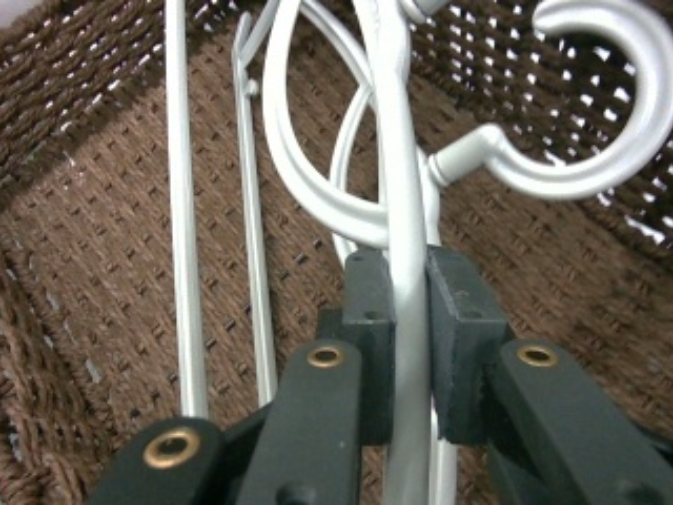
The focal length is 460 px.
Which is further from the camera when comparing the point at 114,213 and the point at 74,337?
the point at 114,213

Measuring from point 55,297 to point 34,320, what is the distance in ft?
0.055

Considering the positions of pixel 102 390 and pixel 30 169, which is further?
pixel 30 169

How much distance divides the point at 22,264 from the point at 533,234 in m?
0.279

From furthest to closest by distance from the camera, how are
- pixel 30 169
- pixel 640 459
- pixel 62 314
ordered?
pixel 30 169 > pixel 62 314 > pixel 640 459

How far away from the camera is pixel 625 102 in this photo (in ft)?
0.514

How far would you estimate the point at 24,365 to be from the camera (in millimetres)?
203

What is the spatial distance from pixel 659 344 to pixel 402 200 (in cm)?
14.7

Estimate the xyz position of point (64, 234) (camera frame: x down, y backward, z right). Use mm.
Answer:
(-10, -272, -156)

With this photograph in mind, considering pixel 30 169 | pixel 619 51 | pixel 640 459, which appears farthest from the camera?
pixel 30 169

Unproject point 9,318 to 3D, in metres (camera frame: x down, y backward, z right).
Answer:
(0.031, -0.220, -0.151)

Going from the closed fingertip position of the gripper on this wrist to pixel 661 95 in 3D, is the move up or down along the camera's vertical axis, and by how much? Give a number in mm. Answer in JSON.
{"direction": "up", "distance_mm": 54}

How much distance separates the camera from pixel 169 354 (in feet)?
0.752

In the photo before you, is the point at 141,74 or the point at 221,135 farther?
the point at 141,74

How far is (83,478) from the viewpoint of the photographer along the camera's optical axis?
0.179 metres

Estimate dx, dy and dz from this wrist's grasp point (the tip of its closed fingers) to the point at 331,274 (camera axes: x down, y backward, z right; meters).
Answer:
(0.003, -0.112, -0.019)

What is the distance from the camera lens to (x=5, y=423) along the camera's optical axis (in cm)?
17.7

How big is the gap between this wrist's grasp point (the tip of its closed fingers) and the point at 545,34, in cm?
10.1

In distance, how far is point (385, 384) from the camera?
0.079m

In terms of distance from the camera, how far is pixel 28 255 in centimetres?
27.4

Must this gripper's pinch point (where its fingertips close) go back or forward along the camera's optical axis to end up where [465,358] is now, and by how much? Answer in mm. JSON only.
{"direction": "back", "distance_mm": 36}

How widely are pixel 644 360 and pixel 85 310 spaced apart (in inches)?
10.64

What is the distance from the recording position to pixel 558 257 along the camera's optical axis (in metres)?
0.203

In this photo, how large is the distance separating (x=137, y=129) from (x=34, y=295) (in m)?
0.112

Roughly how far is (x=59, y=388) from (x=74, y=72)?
18.4cm

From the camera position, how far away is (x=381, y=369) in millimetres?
79

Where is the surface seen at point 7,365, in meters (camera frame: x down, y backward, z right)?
(0.047, -0.197, -0.136)
